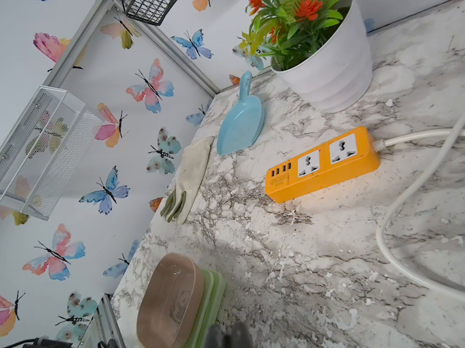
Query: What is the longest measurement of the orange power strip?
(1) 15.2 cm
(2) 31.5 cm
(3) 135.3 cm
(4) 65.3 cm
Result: 1
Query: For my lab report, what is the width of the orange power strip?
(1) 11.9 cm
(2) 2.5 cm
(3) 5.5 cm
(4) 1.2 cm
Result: 3
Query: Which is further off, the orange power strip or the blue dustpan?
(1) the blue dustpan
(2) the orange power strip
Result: 1
